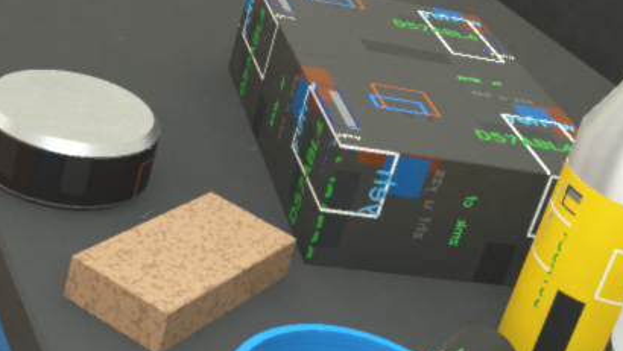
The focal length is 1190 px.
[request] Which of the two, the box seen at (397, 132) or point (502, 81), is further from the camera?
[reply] Between the box seen at (397, 132) and point (502, 81), the more distant from the lens is point (502, 81).
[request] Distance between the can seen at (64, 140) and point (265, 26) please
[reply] The actual distance between the can seen at (64, 140) and point (265, 26) is close to 18.4cm.
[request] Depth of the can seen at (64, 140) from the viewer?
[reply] Relative to the camera, the can seen at (64, 140) sits at a depth of 53.0cm.
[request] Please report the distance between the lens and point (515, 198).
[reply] The range from the camera to point (515, 198) is 56.8cm.
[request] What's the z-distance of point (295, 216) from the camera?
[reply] Point (295, 216) appears at a camera distance of 58.1cm.
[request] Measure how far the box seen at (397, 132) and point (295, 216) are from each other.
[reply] Taking depth into account, the box seen at (397, 132) and point (295, 216) are 6.6cm apart.
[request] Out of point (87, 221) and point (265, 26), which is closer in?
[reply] Of point (87, 221) and point (265, 26), the lower depth value goes to point (87, 221).
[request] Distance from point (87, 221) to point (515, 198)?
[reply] Point (87, 221) lies at a distance from point (515, 198) of about 20.2cm.
